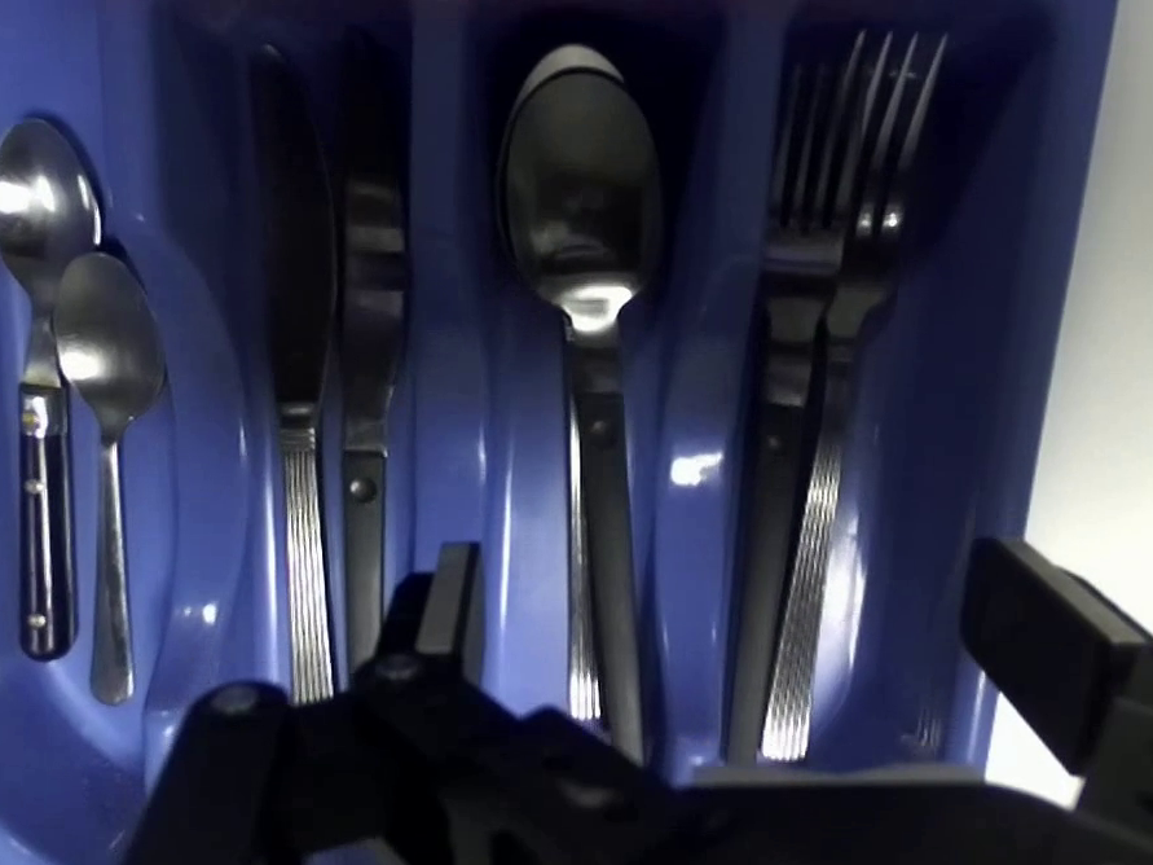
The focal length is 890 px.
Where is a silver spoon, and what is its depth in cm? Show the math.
Position in the image: (35, 189)
Edges: (34, 119), (76, 629)
Size in the image = sqrt((76 - 34)^2 + (629 - 119)^2) = 512 px
True size: about 14.2 cm
Distance = focal length * true size / size in the image = 890 * 14.2 / 512 = 24.7 cm
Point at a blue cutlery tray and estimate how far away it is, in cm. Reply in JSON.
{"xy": [23, 762], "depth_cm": 25.1}
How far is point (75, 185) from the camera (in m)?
0.231
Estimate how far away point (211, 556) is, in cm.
25.3
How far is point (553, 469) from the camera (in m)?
0.248
